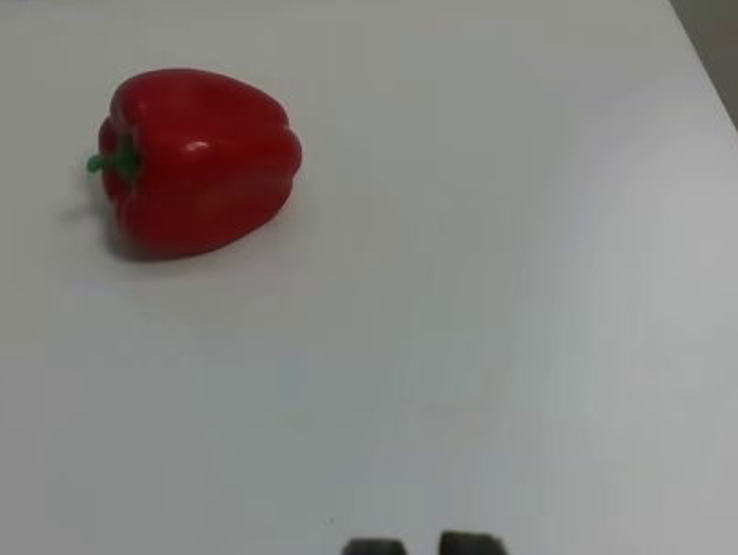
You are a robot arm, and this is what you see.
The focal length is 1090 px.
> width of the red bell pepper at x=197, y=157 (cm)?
Looks like 9.0cm.
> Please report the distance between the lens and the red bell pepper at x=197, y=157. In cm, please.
About 48.3cm.
